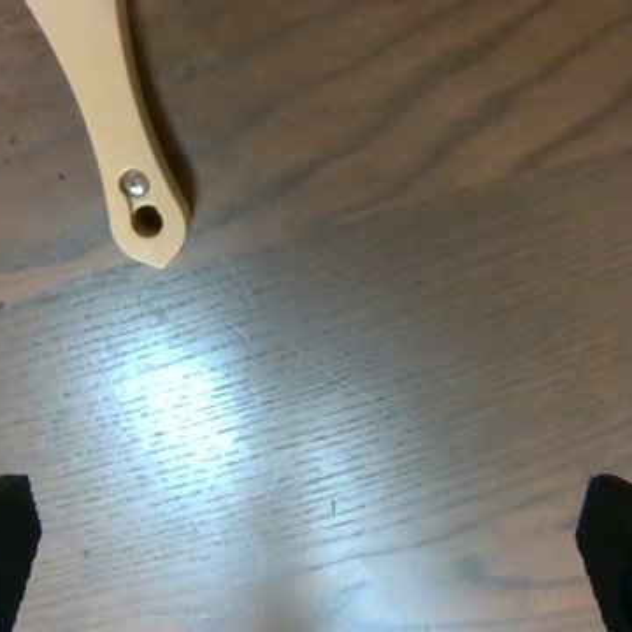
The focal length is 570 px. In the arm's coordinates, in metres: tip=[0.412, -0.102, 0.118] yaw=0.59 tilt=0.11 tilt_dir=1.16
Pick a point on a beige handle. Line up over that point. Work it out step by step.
Beige handle: pixel (85, 25)
Going straight down, the gripper lands at: (273, 283)
Offset right in the picture ≈ -0.054 m
Offset up in the picture ≈ 0.085 m
Picture right, in the arm's axes = (cos(yaw), sin(yaw)) = (cos(0.59), sin(0.59)) = (0.831, 0.556)
Picture up, in the arm's axes = (-sin(yaw), cos(yaw)) = (-0.556, 0.831)
Move = offset right × picture right + offset up × picture up = -0.054 × (0.831, 0.556) + 0.085 × (-0.556, 0.831) = (-0.092, 0.041) m
New position = tip + move = (0.412, -0.102) + (-0.092, 0.041) = (0.320, -0.061) m
Length of the move = √((-0.092)² + 0.041²) = 0.101 m
Already lined up (within 0.02 m)? 0.101 ≥ 0.02, so no
